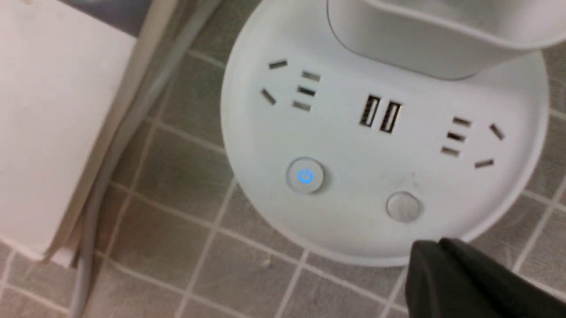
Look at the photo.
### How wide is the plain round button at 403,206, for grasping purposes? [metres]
approx. 0.015m

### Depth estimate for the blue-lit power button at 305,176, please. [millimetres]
approx. 169mm

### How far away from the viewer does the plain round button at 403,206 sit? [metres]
approx. 0.169m

